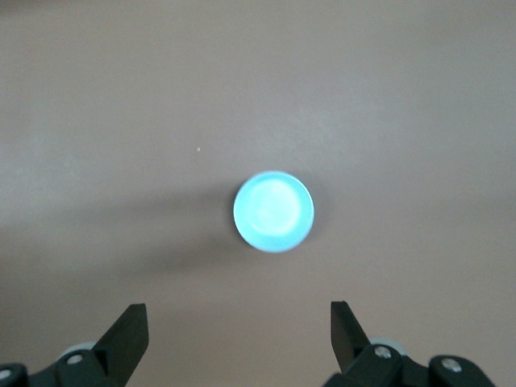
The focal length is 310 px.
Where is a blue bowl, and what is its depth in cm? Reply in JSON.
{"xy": [274, 212], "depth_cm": 50.8}
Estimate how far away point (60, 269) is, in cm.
52.2
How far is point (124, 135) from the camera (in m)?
0.501
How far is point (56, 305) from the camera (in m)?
0.528
